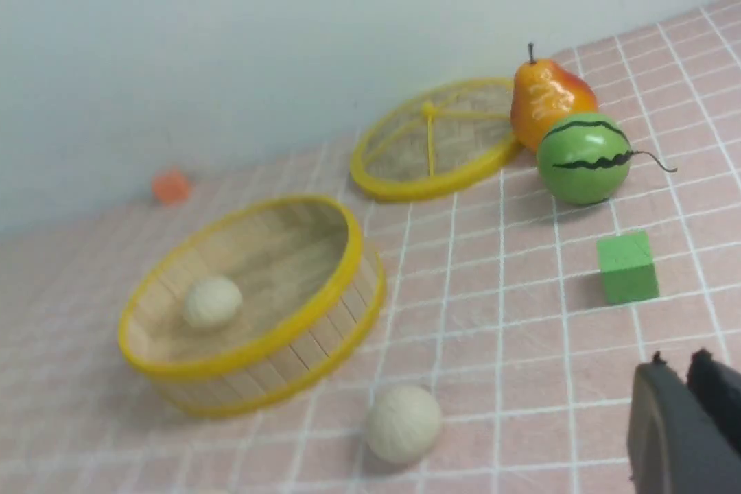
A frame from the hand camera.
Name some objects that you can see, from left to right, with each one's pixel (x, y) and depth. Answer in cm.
- orange cube: [170, 187], 84.4 cm
- beige round ball: [213, 302], 53.6 cm
- yellow round basket: [310, 283], 54.0 cm
- beige round ball: [404, 423], 39.7 cm
- yellow round lid: [445, 140], 64.9 cm
- orange pear: [545, 93], 55.7 cm
- green cube: [626, 263], 42.8 cm

